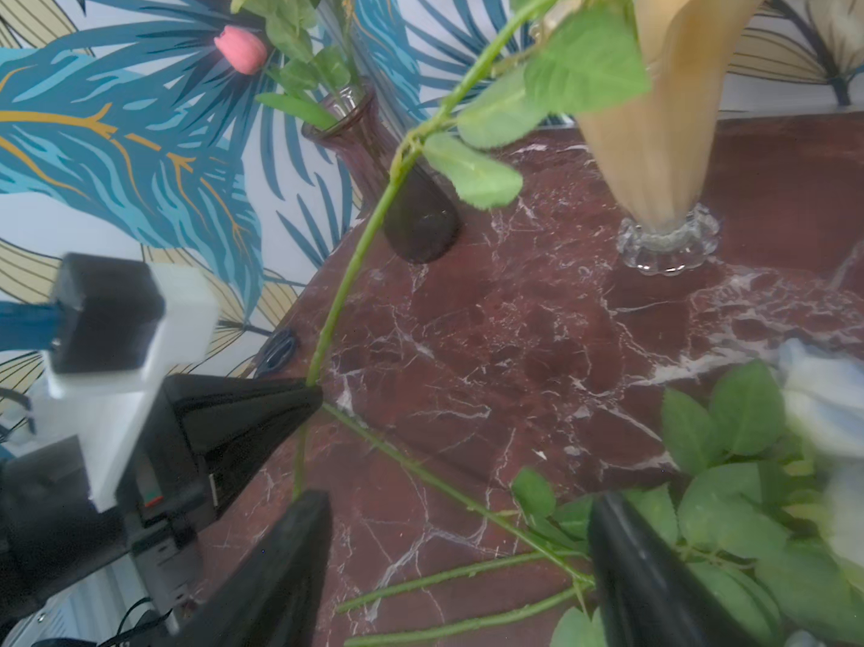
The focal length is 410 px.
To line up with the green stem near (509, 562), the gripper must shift right.
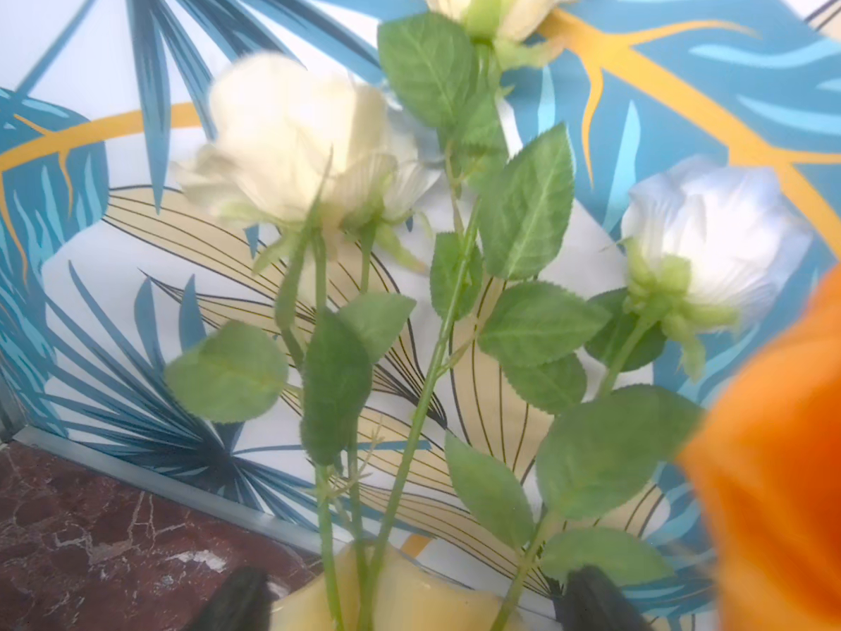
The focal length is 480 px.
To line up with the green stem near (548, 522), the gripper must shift right.
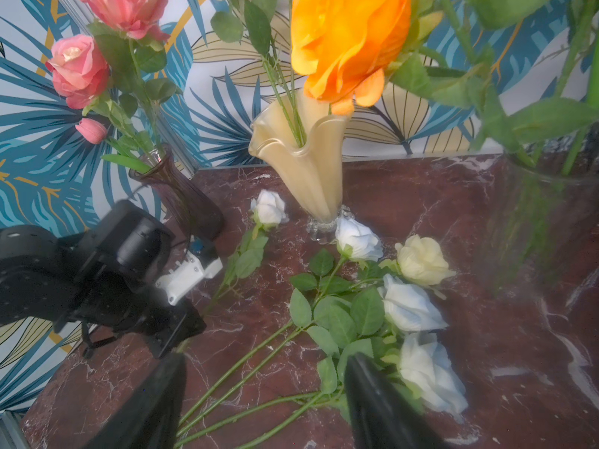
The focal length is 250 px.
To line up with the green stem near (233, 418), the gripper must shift left.
